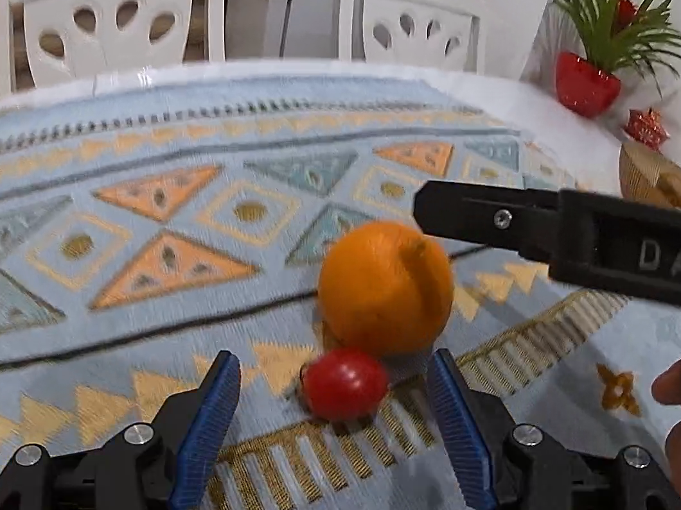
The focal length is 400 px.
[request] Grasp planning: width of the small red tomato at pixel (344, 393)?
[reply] approximately 3.3cm
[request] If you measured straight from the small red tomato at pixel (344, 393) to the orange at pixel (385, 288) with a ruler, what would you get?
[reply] approximately 4.1cm
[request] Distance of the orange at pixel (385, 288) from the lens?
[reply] approximately 14.6cm
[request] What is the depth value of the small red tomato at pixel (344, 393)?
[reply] approximately 13.6cm
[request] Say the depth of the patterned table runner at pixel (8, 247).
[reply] approximately 16.7cm
